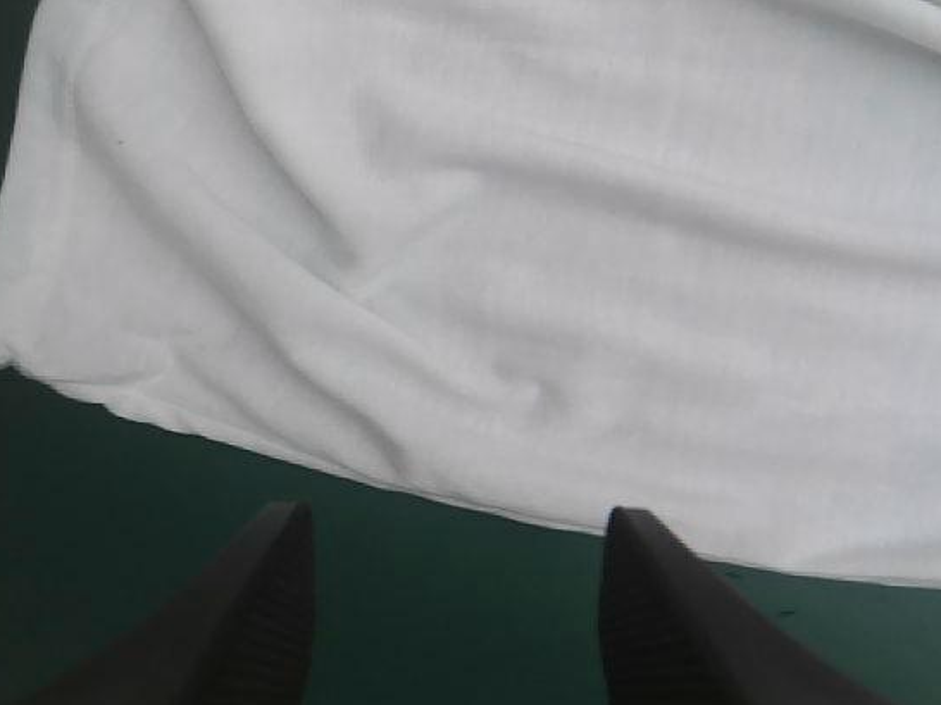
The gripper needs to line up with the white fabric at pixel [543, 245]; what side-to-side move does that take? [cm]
Just about 2.6 centimeters right.
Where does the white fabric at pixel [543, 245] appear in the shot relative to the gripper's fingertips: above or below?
The white fabric at pixel [543, 245] appears above the gripper's fingertips in the shot.
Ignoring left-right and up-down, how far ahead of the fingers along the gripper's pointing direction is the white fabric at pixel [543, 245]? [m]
Roughly 0.137 meters.
